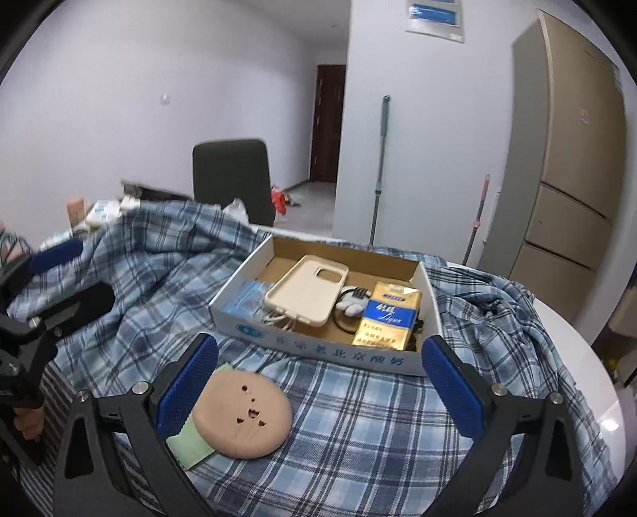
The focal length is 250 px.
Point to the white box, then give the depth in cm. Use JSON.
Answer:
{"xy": [327, 346], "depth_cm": 21.8}

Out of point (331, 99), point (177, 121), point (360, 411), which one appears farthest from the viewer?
point (331, 99)

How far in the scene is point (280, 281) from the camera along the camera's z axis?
0.297m

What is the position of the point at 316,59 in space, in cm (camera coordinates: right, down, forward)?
(-1.1, -351.7, 305.3)

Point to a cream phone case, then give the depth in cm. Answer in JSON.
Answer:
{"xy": [307, 290], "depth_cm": 30.6}

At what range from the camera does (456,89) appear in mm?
879

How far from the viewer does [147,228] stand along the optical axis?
338mm

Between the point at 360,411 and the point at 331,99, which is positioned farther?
the point at 331,99

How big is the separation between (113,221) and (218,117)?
2.069 m

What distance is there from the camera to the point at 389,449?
0.156m

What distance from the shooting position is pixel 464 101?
89.7 cm

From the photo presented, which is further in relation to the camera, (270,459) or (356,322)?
(356,322)

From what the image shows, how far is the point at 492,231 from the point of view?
1108 mm

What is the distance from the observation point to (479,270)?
1.229 meters

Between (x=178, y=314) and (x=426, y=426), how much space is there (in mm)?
294

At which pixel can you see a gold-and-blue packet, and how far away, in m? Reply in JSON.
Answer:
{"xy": [388, 318], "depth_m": 0.248}

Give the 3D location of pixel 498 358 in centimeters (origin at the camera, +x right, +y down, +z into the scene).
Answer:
(21.3, 11.0, 21.5)

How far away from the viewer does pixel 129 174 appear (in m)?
1.209

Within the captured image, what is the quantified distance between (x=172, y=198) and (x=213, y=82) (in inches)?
74.45

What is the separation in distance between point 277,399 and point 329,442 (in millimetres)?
57
